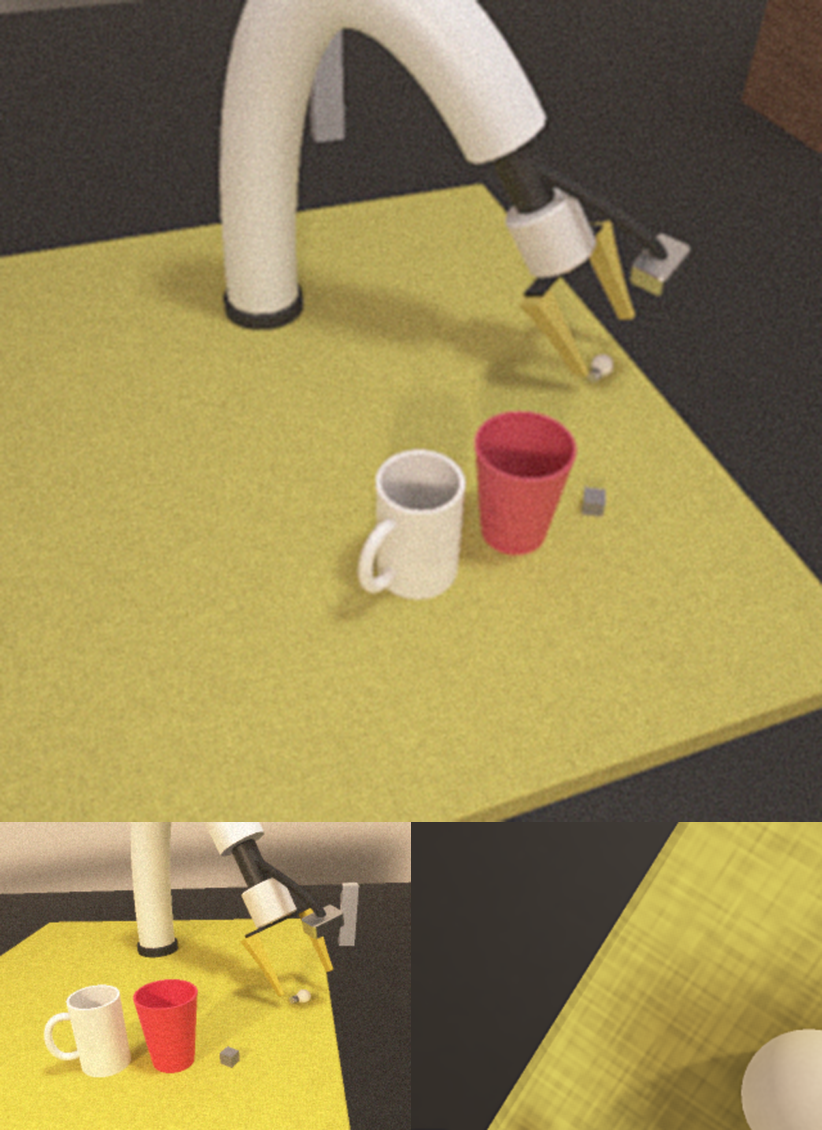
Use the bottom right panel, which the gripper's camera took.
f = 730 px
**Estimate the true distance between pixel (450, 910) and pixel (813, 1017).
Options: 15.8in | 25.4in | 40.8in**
40.8in

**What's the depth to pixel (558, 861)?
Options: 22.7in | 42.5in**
42.5in

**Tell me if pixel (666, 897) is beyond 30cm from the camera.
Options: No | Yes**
No

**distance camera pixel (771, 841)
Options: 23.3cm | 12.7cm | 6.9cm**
12.7cm

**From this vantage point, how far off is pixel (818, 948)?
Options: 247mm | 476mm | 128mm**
128mm

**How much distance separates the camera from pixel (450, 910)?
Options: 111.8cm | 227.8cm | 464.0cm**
111.8cm

